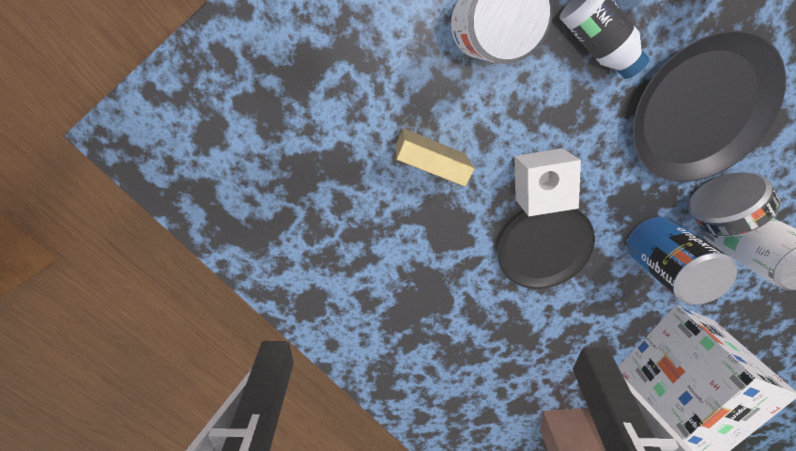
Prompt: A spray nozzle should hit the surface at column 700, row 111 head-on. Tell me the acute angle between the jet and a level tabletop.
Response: 90 deg

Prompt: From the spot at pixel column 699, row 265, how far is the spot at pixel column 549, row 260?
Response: 176 millimeters

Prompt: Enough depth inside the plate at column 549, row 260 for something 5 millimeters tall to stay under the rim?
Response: yes

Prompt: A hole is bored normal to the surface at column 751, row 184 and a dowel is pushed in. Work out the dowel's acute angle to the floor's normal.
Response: 90 deg

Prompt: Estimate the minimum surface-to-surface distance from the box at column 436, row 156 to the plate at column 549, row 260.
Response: 107 millimeters

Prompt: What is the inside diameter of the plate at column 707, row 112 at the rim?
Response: 174 millimeters

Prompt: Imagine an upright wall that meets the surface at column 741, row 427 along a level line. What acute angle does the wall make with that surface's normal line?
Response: 0 deg

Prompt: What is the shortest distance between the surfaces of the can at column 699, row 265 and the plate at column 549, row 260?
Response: 51 millimeters

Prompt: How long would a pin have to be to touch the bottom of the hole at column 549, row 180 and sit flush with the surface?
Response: 24 millimeters

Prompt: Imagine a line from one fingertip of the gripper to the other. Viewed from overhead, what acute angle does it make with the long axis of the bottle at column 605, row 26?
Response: 39 deg

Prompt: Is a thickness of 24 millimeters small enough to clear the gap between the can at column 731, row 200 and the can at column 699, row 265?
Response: no

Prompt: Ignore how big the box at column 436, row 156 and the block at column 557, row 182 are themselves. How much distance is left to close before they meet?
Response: 65 millimeters

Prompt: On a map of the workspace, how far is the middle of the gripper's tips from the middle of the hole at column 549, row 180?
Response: 197 millimeters

